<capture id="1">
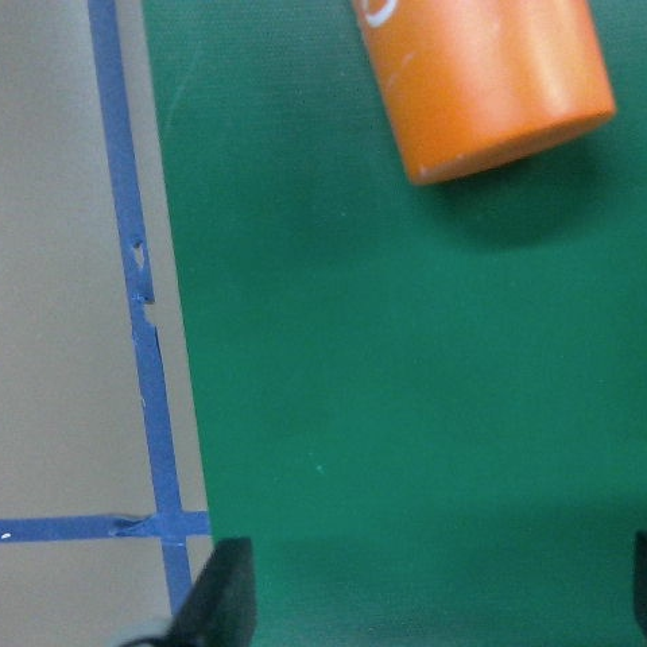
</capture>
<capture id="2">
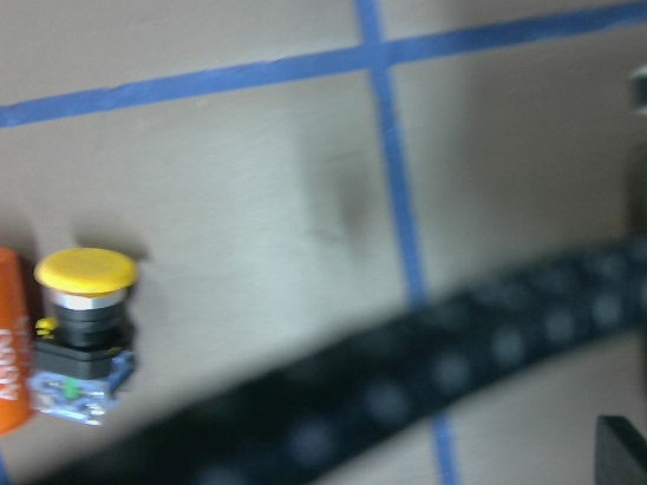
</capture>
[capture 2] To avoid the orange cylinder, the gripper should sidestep right.
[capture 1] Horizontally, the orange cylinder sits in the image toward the right.
